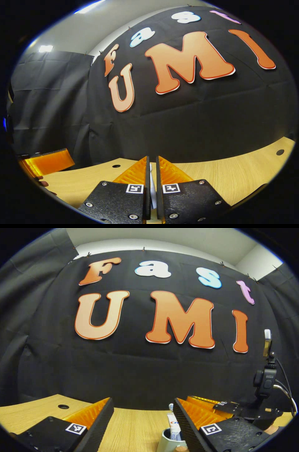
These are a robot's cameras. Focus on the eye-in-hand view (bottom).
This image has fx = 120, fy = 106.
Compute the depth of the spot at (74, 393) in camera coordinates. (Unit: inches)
roughly 21.2 inches

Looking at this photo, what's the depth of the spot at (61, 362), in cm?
roughly 56.5 centimeters

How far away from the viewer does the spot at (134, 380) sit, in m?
roughly 0.573 meters

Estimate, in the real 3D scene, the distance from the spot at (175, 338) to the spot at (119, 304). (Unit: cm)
roughly 38.8 centimeters

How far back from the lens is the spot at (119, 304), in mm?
roughly 642 millimeters

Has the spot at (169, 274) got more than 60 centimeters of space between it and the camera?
yes

